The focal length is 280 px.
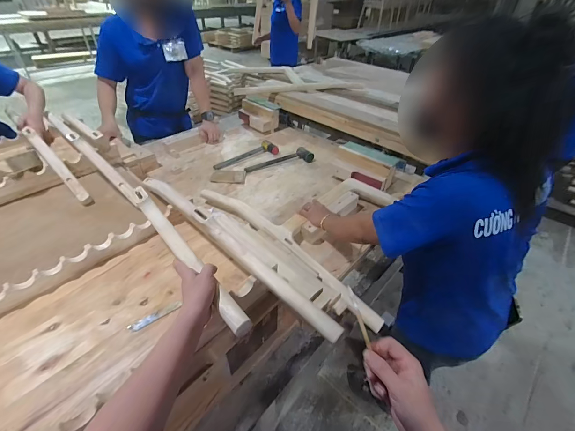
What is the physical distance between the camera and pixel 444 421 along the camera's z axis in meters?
1.275

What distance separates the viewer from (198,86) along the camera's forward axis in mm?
1395

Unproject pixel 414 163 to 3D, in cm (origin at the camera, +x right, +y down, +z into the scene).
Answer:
(57.8, -23.8, 129.6)

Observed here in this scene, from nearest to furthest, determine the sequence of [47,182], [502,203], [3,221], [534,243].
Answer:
[502,203] → [3,221] → [47,182] → [534,243]

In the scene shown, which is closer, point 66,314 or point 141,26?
point 66,314

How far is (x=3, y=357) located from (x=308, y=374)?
3.655 feet

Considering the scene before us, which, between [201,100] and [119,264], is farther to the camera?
[201,100]

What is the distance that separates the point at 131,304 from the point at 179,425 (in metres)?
0.252

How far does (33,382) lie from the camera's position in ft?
1.549

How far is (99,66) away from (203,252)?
113.6 centimetres

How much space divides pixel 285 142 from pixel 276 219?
58.4 cm

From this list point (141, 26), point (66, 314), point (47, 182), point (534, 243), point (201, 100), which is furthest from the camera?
point (534, 243)

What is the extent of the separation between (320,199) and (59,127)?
103.3 cm

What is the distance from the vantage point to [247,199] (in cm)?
114.7

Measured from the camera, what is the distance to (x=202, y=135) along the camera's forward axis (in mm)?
1454

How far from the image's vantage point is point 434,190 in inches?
22.21

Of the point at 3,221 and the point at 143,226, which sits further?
the point at 3,221

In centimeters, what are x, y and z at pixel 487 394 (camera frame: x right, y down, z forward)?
(89.9, 80.5, 127.6)

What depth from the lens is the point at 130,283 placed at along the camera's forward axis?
2.057ft

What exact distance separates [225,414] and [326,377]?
2.739ft

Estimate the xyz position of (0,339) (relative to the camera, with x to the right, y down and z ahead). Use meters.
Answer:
(-0.526, 0.227, 0.521)

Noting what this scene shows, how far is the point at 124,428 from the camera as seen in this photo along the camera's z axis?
0.297m

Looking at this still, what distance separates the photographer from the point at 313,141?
4.966 feet
